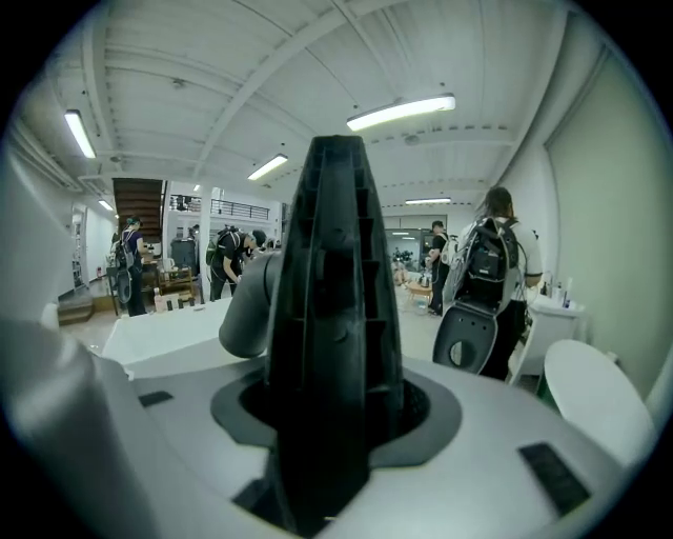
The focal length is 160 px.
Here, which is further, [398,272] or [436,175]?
[398,272]

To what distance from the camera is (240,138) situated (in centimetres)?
186.0

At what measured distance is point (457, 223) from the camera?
4.12 m

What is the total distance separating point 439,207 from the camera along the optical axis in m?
4.32

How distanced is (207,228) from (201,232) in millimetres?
169

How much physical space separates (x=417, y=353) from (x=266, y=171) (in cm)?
364.8

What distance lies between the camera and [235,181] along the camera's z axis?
3333mm

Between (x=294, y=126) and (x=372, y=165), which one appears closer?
(x=294, y=126)

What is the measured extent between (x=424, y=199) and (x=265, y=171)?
12.715ft

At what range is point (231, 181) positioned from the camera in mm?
3320

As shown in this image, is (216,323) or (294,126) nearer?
(216,323)

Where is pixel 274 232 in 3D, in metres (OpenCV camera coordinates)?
(-2.216, -1.391, 5.303)

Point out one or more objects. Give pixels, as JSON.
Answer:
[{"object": "floor nozzle", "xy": [334, 295]}]

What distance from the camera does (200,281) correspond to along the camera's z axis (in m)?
3.03

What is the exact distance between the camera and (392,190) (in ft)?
13.60

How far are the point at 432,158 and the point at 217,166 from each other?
4369 millimetres

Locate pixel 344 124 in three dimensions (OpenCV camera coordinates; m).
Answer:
(0.093, -2.076, 1.773)

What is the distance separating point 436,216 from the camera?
439.2 centimetres
